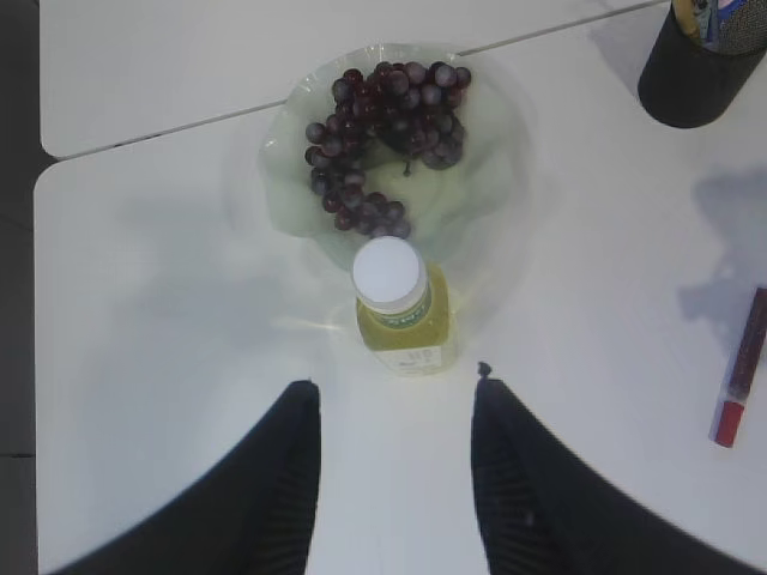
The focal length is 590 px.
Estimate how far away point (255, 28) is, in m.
0.64
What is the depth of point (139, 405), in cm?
53.5
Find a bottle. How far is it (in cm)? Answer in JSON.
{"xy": [403, 306], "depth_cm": 32.2}
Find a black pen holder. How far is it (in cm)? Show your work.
Position in the image: (690, 83)
Endpoints: (650, 57), (734, 94)
Span in the image = √((734 - 650)² + (94 - 57)²) = 92 px
Real span ≈ 7.5 cm
Depth = focal length · real span / span in the image = 590 · 7.5 / 92 = 48.1 cm
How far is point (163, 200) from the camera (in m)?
0.60
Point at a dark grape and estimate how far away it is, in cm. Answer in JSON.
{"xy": [416, 72], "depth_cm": 48.3}
